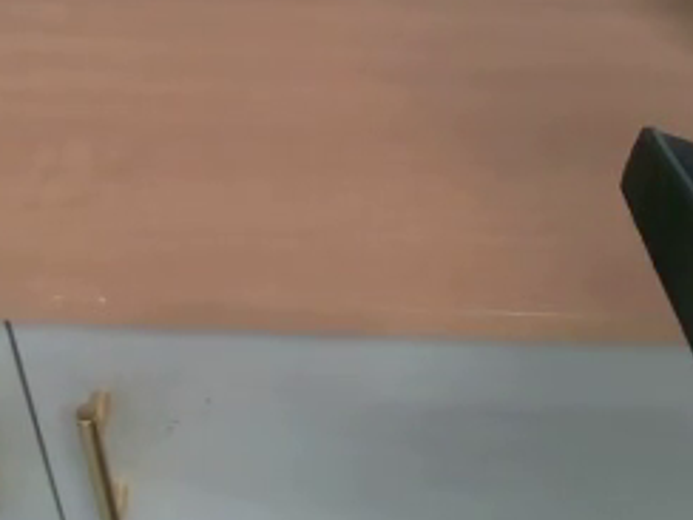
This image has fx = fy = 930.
The camera sees the surface at (370, 21) at a depth of 572 mm.
The distance from the camera to the surface at (1, 163) comes out to 452 mm.
Out of the surface at (546, 24) and the surface at (29, 143), closest to the camera is the surface at (29, 143).
Seen from the camera, of the surface at (325, 512) and the surface at (336, 402) the further one is the surface at (325, 512).
The distance from the camera to the surface at (347, 456) comes out to 529 mm.
